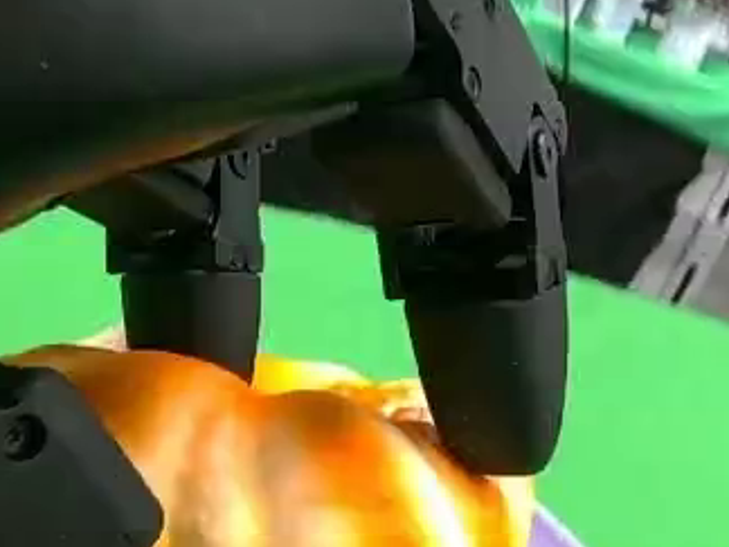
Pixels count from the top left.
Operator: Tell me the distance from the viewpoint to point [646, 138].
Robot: Approximately 921 millimeters.
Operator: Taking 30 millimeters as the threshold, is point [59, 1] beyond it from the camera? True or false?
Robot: True.
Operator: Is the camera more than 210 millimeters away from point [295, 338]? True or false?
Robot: True.
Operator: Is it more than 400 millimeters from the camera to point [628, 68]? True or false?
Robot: True.
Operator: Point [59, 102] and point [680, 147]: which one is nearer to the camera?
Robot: Point [59, 102].
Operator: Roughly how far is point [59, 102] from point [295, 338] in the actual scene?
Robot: Approximately 293 millimeters.
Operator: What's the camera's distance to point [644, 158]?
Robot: Approximately 932 millimeters.
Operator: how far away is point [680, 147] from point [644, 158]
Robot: Approximately 40 millimeters.
